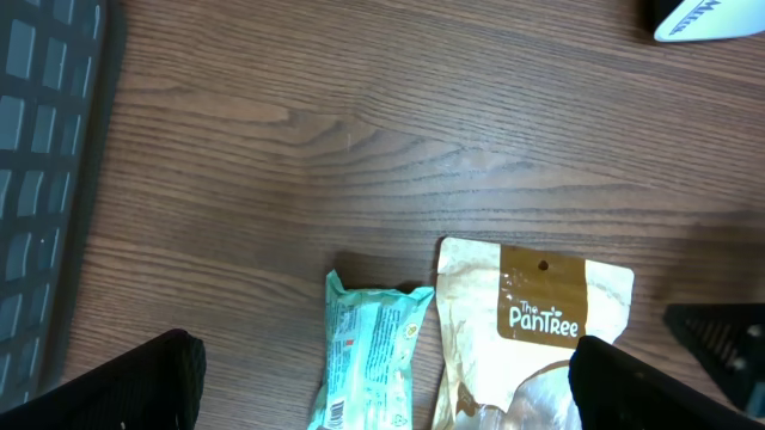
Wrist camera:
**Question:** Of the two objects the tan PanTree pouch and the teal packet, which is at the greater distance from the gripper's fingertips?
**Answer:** the tan PanTree pouch

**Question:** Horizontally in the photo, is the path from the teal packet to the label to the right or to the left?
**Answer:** right

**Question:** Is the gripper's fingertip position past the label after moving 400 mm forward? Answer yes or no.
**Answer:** yes

